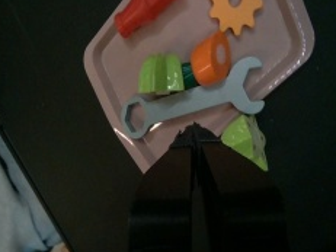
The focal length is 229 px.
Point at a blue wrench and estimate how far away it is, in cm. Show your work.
Location: (192, 101)
Opposite edges: (121, 113), (242, 87)
Size in pixels = √((242 − 121)² + (113 − 87)²) = 124 px
True size ≈ 13.7 cm
Distance from the camera = focal length × true size / size in pixels = 229 × 13.7 / 124 = 25.3 cm
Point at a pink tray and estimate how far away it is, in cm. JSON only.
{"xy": [294, 25], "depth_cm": 21.2}
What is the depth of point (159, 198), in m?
0.075
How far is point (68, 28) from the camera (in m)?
0.277
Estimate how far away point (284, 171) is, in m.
0.244
